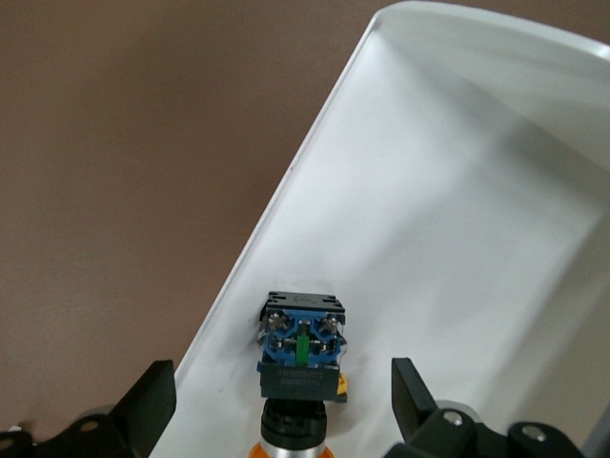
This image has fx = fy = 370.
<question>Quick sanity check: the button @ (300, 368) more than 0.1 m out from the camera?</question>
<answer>Yes.</answer>
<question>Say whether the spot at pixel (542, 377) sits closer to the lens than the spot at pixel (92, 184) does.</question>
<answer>Yes.</answer>
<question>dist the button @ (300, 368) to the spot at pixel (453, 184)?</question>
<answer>0.113 m.</answer>
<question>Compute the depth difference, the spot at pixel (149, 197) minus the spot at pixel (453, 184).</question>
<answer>0.196 m.</answer>
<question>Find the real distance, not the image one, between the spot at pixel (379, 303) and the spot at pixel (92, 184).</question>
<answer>0.327 m.</answer>
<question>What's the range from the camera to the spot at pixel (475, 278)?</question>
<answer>0.188 m.</answer>
